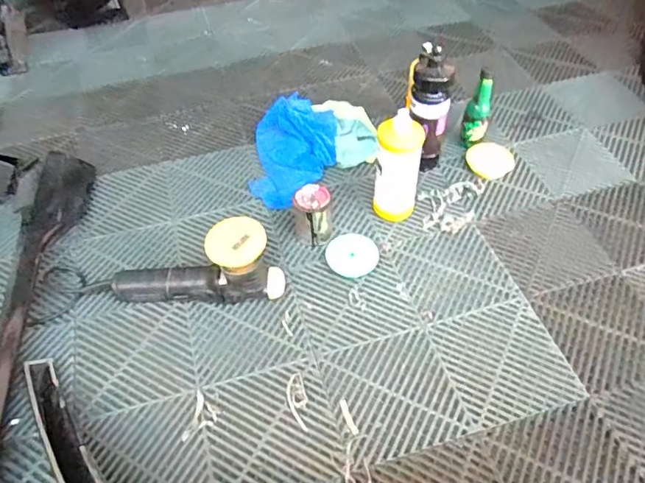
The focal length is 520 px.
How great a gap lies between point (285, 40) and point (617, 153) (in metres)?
0.946

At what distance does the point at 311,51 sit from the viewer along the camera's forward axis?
1.517 m

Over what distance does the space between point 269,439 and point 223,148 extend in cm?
69.7

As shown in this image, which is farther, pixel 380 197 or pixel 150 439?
pixel 380 197

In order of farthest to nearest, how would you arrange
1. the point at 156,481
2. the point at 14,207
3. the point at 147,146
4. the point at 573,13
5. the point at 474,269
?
the point at 573,13
the point at 147,146
the point at 14,207
the point at 474,269
the point at 156,481

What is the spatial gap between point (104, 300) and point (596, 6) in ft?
5.209

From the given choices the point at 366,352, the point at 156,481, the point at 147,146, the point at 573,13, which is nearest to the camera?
the point at 156,481

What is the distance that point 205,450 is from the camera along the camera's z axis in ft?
2.572

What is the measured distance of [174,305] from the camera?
95.7 cm

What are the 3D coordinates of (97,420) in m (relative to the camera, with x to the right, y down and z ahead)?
(-0.351, 0.280, 0.817)

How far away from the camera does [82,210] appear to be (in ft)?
3.647

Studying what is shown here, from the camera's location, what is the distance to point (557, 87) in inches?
52.46

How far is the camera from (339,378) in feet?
2.803

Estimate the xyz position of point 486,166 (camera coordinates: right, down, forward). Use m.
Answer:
(0.361, -0.165, 1.153)

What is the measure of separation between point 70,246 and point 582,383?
0.963m

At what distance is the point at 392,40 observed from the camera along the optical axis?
1540 mm

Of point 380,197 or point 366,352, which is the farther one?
point 380,197

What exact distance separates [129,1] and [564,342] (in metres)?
1.710

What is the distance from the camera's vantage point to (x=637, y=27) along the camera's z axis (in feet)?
4.747

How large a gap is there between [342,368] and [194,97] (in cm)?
87.7

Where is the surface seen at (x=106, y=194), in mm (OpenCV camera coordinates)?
(-475, -103, 1151)

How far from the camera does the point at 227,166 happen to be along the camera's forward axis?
1.192 meters
